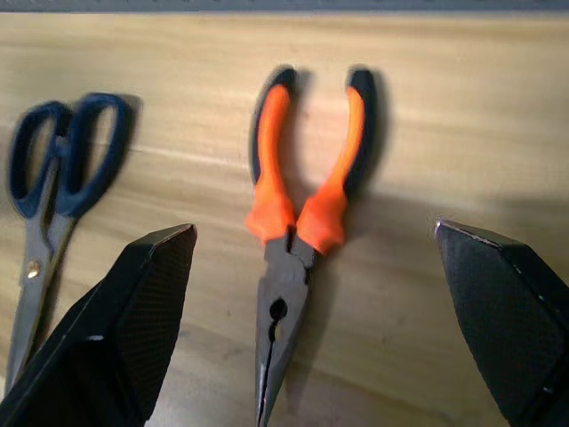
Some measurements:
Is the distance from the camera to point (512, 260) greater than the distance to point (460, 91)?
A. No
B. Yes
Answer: A. No
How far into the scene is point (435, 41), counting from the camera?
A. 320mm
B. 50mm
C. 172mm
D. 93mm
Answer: C. 172mm
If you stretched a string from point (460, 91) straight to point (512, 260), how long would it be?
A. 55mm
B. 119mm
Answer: B. 119mm
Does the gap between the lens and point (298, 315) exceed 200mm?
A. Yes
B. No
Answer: B. No
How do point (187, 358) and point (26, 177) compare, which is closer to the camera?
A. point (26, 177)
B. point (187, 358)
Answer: B. point (187, 358)
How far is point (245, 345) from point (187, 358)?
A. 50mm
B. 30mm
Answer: B. 30mm
